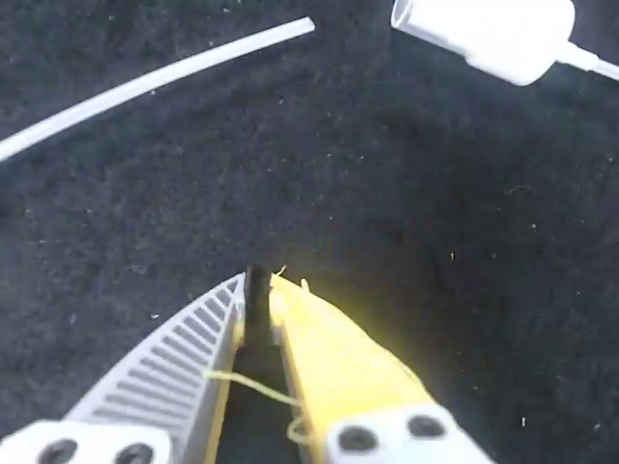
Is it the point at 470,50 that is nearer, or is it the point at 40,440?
the point at 40,440

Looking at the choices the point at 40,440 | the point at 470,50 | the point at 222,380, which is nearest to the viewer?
the point at 40,440

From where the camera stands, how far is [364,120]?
0.128m

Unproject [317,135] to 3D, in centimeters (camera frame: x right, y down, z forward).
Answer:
(0.6, -2.6, 12.5)

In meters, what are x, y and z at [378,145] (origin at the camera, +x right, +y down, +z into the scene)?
(0.024, -0.023, 0.128)

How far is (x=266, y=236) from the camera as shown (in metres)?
0.124

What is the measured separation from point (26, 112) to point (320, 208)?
0.265ft

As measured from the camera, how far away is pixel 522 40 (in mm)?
114

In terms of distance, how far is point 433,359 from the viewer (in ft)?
0.441

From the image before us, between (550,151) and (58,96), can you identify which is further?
(550,151)

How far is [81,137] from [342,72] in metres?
0.073

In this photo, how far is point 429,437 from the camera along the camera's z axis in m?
0.075

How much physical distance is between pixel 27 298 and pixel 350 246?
87mm

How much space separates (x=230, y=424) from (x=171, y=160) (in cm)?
7.5

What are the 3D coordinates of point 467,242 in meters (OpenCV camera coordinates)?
(0.052, 0.005, 0.135)

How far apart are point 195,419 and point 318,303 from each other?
0.043m

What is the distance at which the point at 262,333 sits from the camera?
123 millimetres

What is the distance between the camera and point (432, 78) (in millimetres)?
130

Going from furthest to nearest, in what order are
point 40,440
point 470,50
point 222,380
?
point 470,50, point 222,380, point 40,440

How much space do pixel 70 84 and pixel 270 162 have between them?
5.5 centimetres

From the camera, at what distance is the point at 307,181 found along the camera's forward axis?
12.5 centimetres

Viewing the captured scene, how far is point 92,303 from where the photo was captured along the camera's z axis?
0.383 feet

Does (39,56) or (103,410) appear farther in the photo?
(39,56)
